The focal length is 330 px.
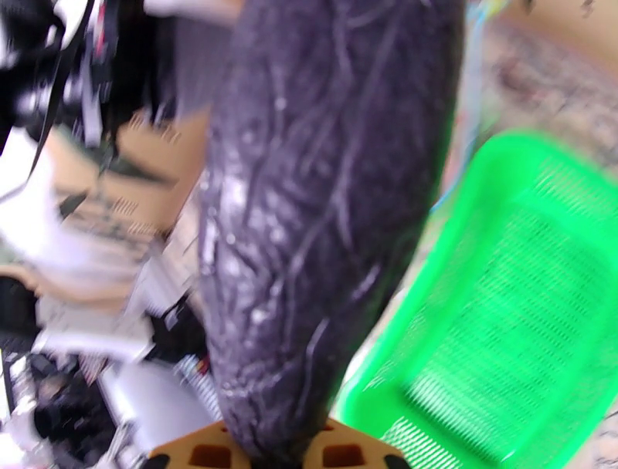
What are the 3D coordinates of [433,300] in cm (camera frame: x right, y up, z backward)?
(16.0, -6.8, -32.9)

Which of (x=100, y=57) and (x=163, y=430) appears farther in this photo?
(x=163, y=430)

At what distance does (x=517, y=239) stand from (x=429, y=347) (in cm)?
16.8

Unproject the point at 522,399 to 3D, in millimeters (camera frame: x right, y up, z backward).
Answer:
(278, -190, -265)

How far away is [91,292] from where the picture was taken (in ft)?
2.079

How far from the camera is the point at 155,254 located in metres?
0.700

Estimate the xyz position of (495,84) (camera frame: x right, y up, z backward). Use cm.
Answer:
(26.1, 19.5, -30.6)

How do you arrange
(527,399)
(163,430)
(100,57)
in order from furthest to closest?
(163,430) → (527,399) → (100,57)

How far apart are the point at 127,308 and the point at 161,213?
26.1cm

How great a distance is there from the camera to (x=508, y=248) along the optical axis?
30.0 centimetres

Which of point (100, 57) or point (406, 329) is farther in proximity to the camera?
point (406, 329)

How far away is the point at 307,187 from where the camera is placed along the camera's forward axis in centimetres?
4.3

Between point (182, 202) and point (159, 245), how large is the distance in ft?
0.373

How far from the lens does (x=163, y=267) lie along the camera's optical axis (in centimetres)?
69.7

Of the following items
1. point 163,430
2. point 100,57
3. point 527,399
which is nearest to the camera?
point 100,57

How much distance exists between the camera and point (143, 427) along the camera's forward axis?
63.4 cm

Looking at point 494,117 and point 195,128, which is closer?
point 494,117

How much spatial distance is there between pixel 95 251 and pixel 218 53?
61.9cm

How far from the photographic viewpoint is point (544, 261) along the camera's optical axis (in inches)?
10.67

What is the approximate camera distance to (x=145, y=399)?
25.46 inches

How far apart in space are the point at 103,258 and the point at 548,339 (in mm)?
788

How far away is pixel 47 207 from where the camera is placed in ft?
1.603

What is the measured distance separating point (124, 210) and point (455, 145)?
0.607m
